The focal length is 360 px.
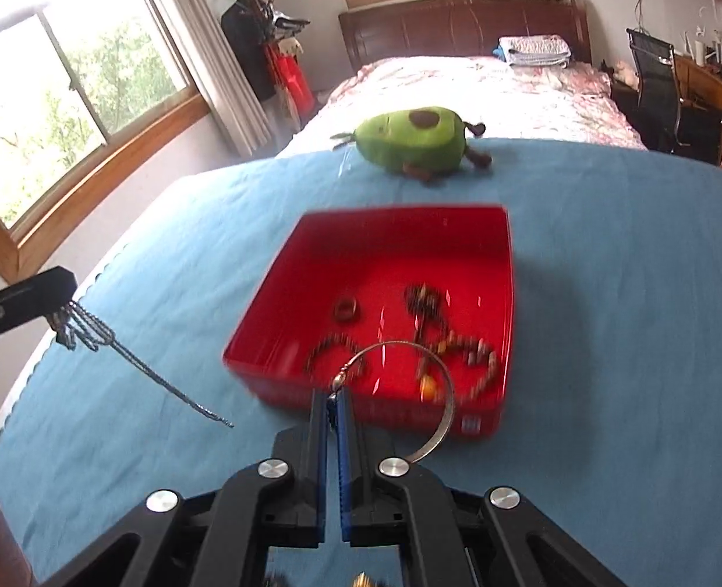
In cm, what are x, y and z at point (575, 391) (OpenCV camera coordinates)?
(19.6, 8.5, 27.4)

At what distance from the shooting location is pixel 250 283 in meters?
0.49

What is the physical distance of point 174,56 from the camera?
157.0cm

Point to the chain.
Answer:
[144,370]

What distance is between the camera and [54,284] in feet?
0.38

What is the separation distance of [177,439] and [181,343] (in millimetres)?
150

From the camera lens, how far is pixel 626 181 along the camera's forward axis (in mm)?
438

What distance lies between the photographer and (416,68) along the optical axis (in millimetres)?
1998

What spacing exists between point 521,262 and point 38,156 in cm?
182.9

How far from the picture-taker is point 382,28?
84.31 inches

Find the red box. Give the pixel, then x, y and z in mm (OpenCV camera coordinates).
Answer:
(272, 312), at (-99, 21, 394)

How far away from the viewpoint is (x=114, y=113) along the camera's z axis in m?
1.36

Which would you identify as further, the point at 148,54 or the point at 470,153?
the point at 148,54

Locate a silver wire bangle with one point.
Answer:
(438, 376)

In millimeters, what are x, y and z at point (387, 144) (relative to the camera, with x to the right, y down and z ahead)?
(46, -238, 540)

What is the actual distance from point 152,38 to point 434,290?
7.303 ft

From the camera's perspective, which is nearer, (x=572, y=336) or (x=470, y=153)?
(x=572, y=336)

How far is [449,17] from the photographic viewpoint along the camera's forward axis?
76.12 inches

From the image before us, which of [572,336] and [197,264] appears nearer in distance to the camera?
[572,336]

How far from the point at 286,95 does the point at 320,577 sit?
253.1 cm
